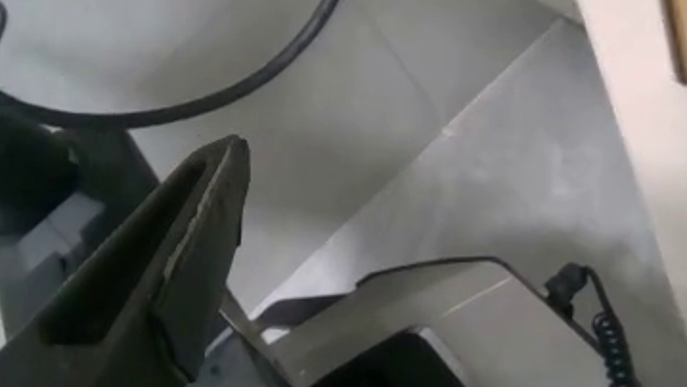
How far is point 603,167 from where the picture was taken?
2.545 ft

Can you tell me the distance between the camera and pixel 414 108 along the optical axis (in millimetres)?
927

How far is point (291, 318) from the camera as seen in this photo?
0.836m

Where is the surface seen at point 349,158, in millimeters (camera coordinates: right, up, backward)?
(12, 52, -931)

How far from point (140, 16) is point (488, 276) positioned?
0.483 m

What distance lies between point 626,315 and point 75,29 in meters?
0.662

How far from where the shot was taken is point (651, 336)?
65.4cm

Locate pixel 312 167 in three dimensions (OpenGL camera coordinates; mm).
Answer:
(-40, 37, -918)

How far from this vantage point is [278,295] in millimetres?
1035

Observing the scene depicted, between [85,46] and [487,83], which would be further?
[487,83]

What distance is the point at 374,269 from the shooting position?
95.0 cm

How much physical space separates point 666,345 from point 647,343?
0.020m

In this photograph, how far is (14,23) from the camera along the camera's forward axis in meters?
0.652

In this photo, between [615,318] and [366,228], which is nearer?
[615,318]

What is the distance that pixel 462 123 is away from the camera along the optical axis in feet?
3.111

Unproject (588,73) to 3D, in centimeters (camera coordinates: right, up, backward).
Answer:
(35.1, 17.2, -85.7)

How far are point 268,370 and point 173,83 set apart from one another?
0.373 m

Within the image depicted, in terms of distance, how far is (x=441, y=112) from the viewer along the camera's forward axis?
0.953 meters

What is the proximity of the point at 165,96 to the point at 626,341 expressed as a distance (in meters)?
0.596

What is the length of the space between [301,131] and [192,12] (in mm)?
220
